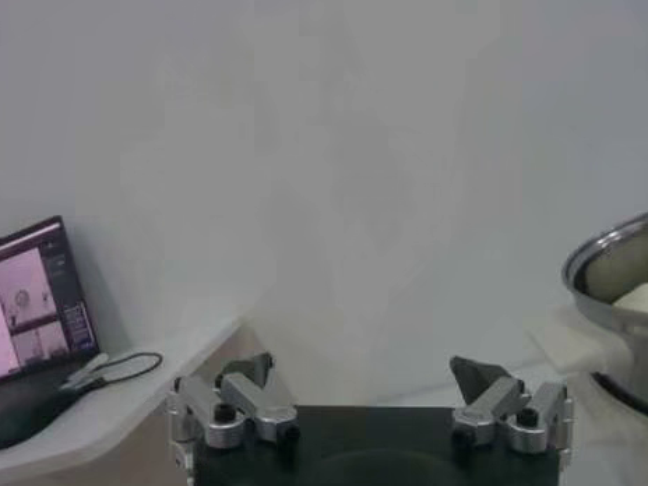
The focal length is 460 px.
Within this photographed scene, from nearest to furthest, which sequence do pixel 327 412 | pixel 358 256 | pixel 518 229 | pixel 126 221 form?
pixel 327 412 < pixel 518 229 < pixel 358 256 < pixel 126 221

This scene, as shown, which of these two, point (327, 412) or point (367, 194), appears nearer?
point (327, 412)

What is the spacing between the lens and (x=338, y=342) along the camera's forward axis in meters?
0.736

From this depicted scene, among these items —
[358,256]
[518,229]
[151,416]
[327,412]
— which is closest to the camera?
[327,412]

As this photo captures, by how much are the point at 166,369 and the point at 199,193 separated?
0.285 meters

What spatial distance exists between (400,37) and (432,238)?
11.41 inches

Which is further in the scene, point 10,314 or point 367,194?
point 10,314

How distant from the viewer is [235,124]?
719mm

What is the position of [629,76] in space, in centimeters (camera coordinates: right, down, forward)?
(39.9, -21.8, 58.0)

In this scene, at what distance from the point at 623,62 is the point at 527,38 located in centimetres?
12.6

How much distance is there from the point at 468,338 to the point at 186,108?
0.564 metres

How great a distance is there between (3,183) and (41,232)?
12.8cm

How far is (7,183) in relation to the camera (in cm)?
82.5

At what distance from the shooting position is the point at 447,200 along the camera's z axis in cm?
66.5

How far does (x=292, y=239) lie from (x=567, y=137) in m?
0.422

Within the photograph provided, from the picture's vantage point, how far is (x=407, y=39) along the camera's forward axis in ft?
2.114

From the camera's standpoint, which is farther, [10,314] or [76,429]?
[10,314]

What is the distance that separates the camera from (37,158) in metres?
0.803

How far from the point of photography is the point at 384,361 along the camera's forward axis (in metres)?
0.724

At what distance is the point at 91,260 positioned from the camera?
81.2cm

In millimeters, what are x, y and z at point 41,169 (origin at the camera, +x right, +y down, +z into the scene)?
(-483, -125, 805)

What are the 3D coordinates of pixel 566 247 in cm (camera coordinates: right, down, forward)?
(34.6, 0.7, 63.7)

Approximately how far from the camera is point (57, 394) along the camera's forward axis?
0.582 metres
